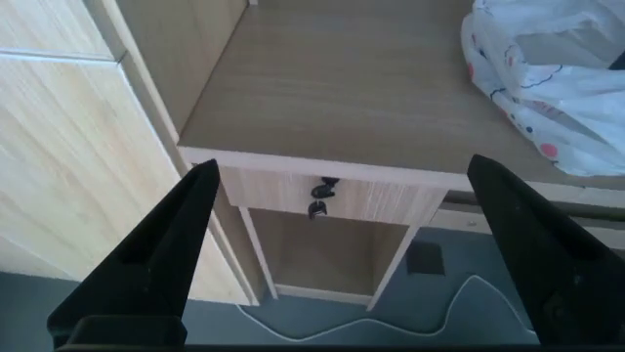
(1) I'd like to know which is nearer the camera: the spot at (132,119) or the spot at (371,294). Answer in JSON.
Solution: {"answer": "spot at (132,119)"}
(2) 70 cm — is the spot at (235,130) closer than that to the camera? Answer in JSON.
Solution: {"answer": true}
(3) Tell me the distance between the spot at (371,294) and the spot at (565,290). [cm] Answer in JSON.
Solution: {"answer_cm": 83.6}
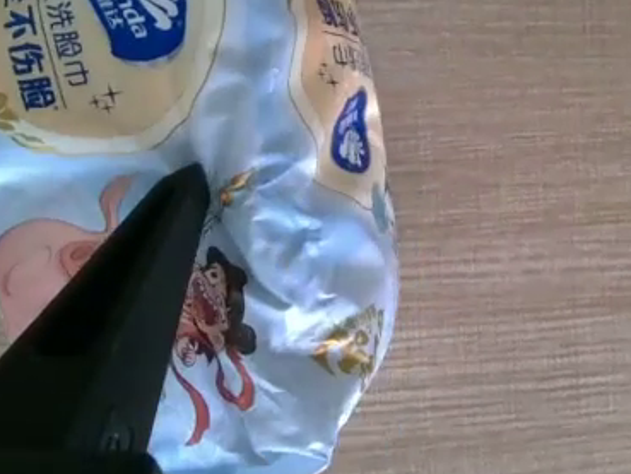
(4) I'd like to know which is nearer the camera: the spot at (602,319) or the spot at (115,33). Answer in JSON.
Solution: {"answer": "spot at (115,33)"}
(5) 40 cm — is the spot at (508,315) closer than that to the camera? Answer in JSON.
Solution: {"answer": true}
(6) Tell me the distance between the spot at (115,33) and the spot at (424,361). [cm] Answer in JSON.
Solution: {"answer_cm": 15.2}
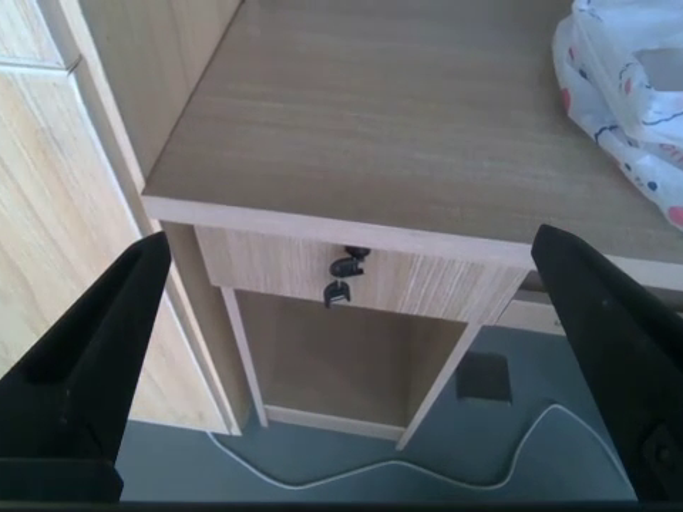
(7) I'd like to know which is nearer the camera: the spot at (215,347) or the spot at (517,258). Answer in JSON.
Solution: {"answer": "spot at (517,258)"}
(8) 20 cm — is the spot at (646,330) closer than that to the camera? Answer in JSON.
Solution: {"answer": true}
(9) Tell me the distance between the spot at (120,310) and the spot at (215,347). [cm] Answer in JSON.
Solution: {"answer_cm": 56.4}
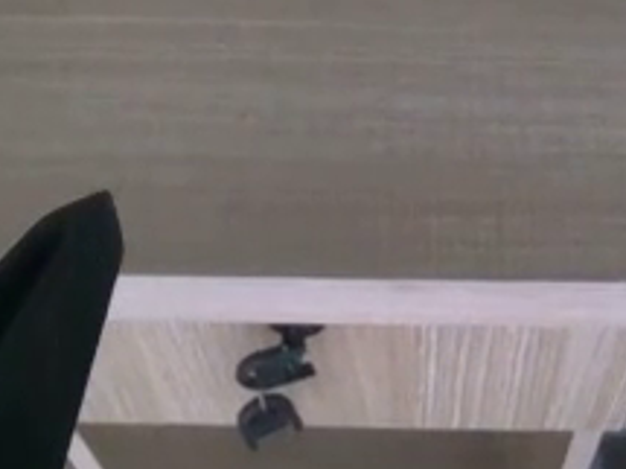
(10) I'd like to know which is nearer the camera: the spot at (240,464) or the spot at (141,56). Answer in JSON.
Solution: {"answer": "spot at (141,56)"}
(11) 80 cm — is the spot at (537,356) closer than that to the camera? Answer in JSON.
Solution: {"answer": true}
(12) Tell me the distance between the spot at (478,286) and the spot at (141,56). [cm] Answer in JSON.
Solution: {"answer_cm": 17.4}
